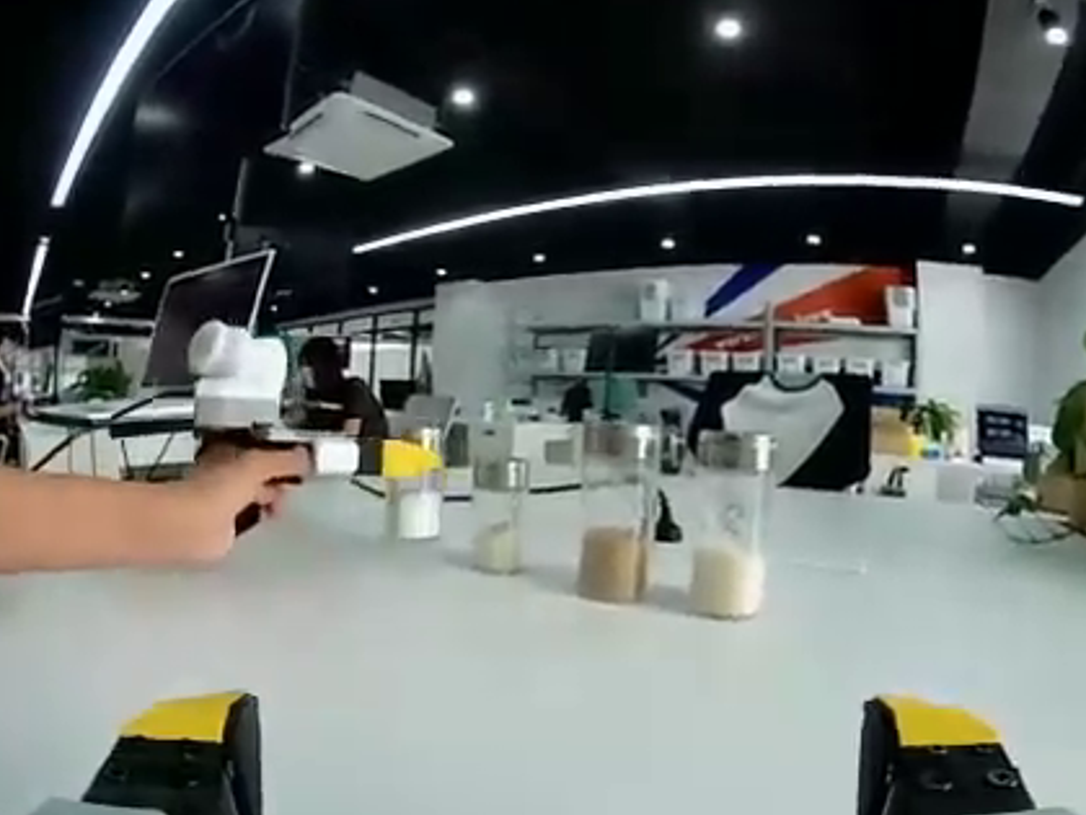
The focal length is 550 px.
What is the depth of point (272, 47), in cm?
53.1
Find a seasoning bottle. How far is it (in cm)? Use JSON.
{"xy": [735, 459], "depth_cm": 32.3}
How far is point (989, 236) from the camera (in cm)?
353.6
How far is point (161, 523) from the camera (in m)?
0.275
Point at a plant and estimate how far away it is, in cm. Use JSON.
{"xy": [932, 420], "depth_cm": 248.1}
